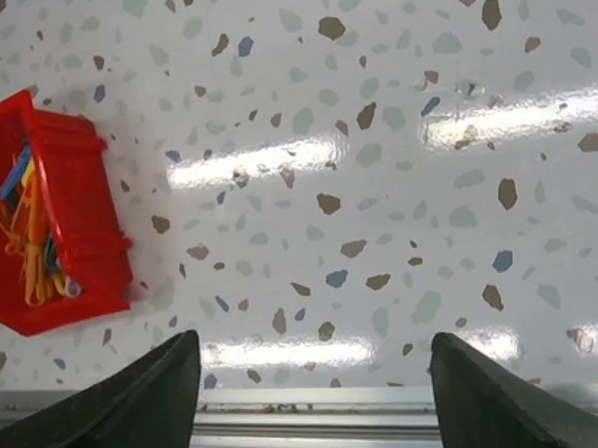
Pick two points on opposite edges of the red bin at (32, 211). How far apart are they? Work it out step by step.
Physical size ≈ 18.6 cm
Edges: (3, 102), (62, 324)
Size in pixels = √((62 − 3)² + (324 − 102)²) = 230 px
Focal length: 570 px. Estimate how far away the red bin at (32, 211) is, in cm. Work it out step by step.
Distance = focal length × physical size / size in pixels = 570 × 18.6 / 230 = 46.1 cm
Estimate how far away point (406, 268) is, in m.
0.415
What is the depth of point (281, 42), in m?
0.432
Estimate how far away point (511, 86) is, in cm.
37.8
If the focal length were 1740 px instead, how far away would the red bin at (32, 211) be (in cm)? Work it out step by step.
Distance = focal length × physical size / size in pixels = 1740 × 18.6 / 230 = 140.7 cm
